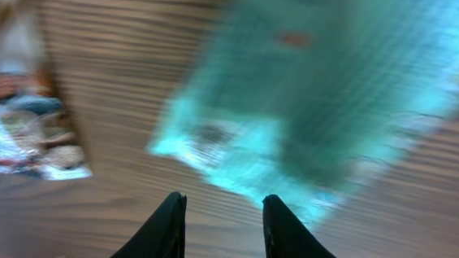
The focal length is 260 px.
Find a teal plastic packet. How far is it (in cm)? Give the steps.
Location: (346, 59)
Opposite edges: (229, 4), (436, 127)
Size in pixels = √((436 − 229)² + (127 − 4)²) = 241 px
Real size ≈ 9.4 cm
Depth = focal length × real size / size in pixels = 260 × 9.4 / 241 = 10.1 cm
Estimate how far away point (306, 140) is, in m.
0.116
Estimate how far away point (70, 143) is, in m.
0.153
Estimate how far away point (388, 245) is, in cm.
12.9
